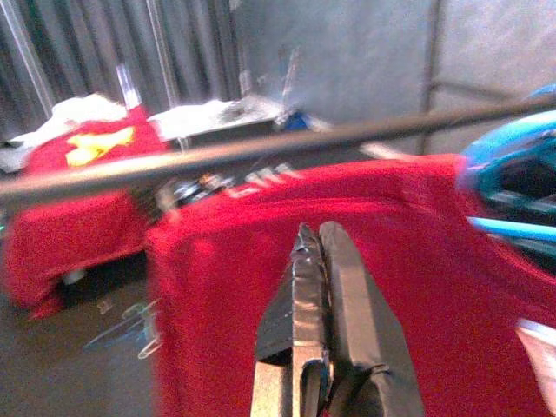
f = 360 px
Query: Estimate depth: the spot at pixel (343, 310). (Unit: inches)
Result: 2.7
